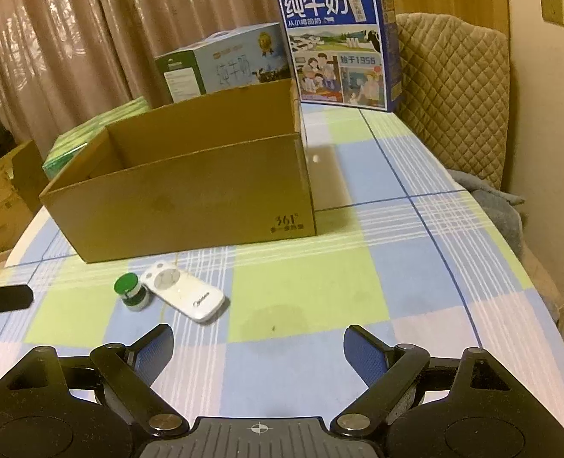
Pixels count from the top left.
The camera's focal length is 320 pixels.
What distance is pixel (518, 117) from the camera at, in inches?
Around 27.7in.
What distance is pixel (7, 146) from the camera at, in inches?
Around 55.3in.
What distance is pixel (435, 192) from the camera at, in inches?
Around 15.3in.
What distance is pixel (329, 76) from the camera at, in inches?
Around 24.8in.
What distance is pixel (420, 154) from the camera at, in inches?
Around 18.4in.
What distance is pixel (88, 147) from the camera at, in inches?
Around 16.9in.
